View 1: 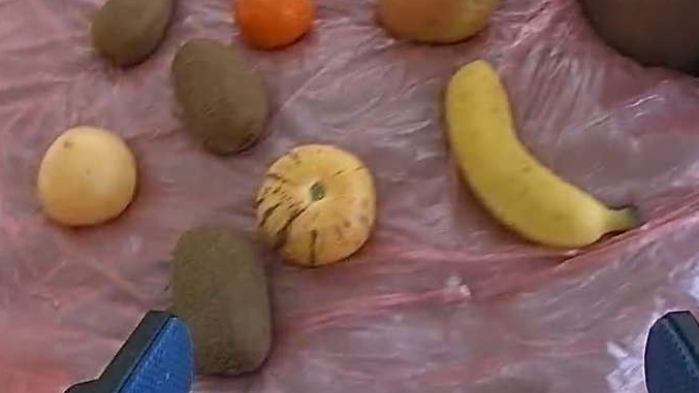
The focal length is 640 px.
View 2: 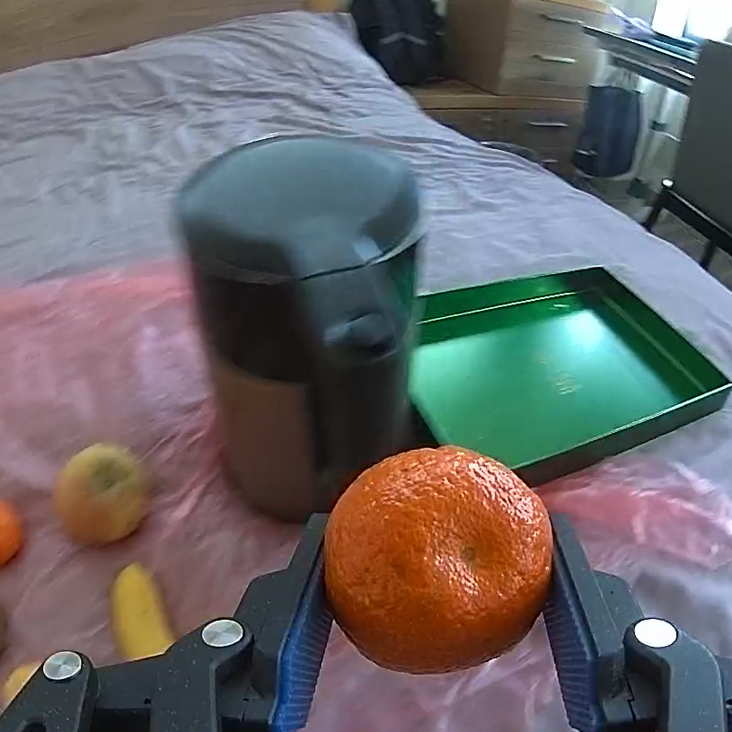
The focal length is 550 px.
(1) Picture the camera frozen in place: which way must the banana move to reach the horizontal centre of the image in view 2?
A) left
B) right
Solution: B)
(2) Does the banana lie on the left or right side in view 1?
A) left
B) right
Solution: B)
